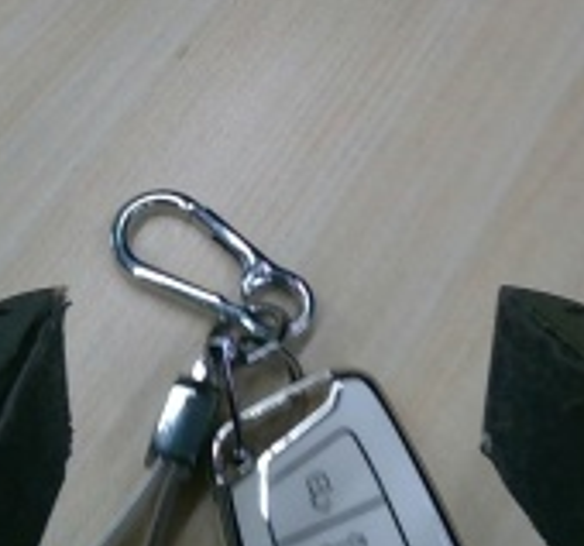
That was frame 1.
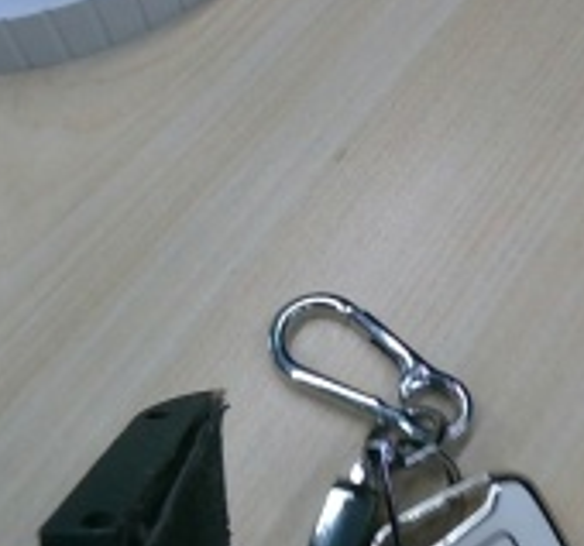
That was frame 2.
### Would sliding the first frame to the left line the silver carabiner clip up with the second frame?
no

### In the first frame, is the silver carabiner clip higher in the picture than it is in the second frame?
yes

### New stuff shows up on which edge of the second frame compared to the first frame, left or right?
left

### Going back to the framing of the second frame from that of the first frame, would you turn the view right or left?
left

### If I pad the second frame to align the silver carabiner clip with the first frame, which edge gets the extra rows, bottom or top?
bottom

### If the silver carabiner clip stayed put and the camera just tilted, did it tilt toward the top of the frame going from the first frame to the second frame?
yes

